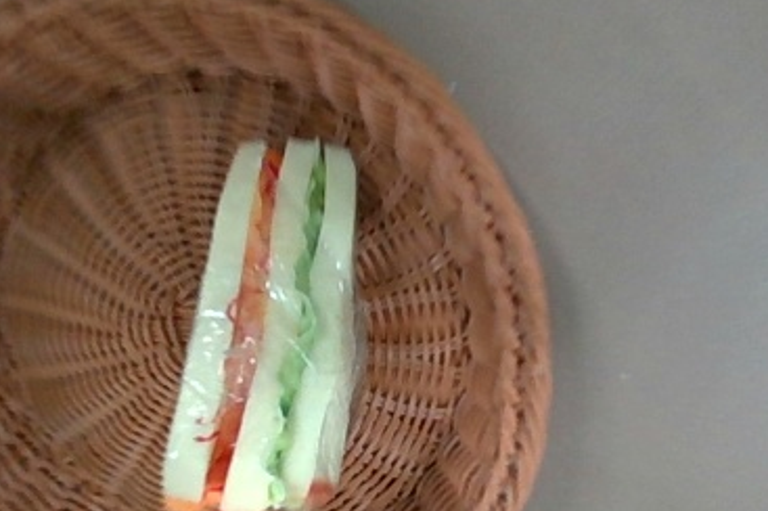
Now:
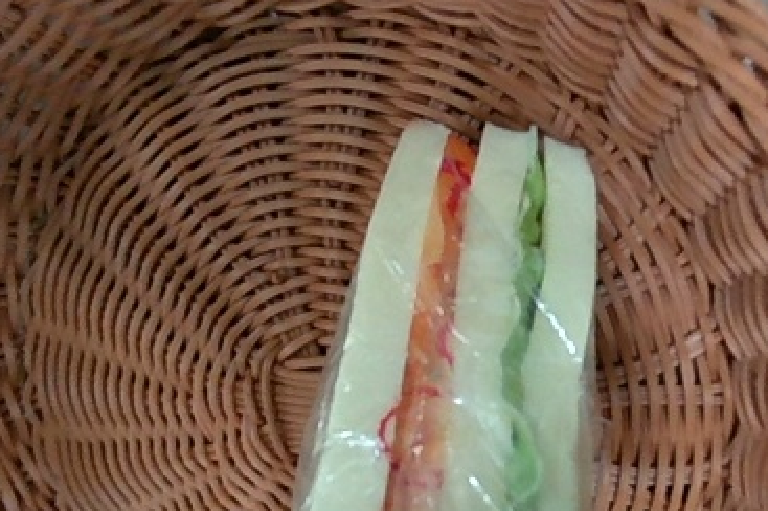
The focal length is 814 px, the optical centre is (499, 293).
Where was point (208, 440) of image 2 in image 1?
[135, 364]
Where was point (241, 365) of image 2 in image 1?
[153, 309]
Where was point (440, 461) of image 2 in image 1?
[261, 321]
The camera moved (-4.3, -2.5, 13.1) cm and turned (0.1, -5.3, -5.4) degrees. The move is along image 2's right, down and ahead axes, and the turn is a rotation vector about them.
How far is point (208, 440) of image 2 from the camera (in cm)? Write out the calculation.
Same point in image 1: (135, 364)
Lens distortion: small
Without the rotation = (135, 364) rotated by (-0.1, 5.3, 5.4) degrees = (217, 333)
Parallax in y = 333 - 440 = -107 px
Pixels from centre = 333 - 293 = 40 px
Depth = (focal length * move down - pixels from centre * move ahead) / parallax = (814 * (-2.5) - 40 * 13.1) / (-107) = (-2035 - 524) / (-107) = -2559 / (-107) = 23.9 cm
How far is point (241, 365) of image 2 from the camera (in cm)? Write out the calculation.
Same point in image 1: (153, 309)
Lens distortion: small
Without the rotation = (153, 309) rotated by (-0.1, 5.3, 5.4) degrees = (239, 282)
Parallax in y = 282 - 365 = -83 px
Pixels from centre = 282 - 293 = -11 px
Depth = (focal length * move down - pixels from centre * move ahead) / parallax = (814 * (-2.5) - (-11) * 13.1) / (-83) = (-2035 - (-144.1)) / (-83) = -1890.9 / (-83) = 22.8 cm
